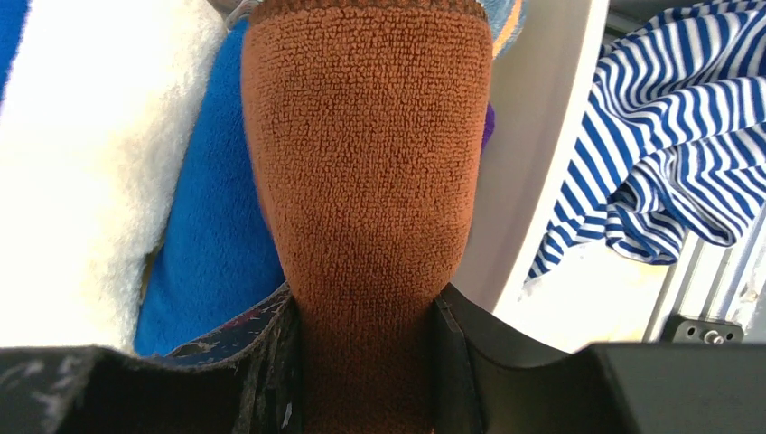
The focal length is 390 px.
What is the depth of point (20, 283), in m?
0.140
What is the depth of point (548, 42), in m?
0.177
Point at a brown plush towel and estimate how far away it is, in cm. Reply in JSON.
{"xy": [365, 70], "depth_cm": 8.0}
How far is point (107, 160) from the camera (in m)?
0.142
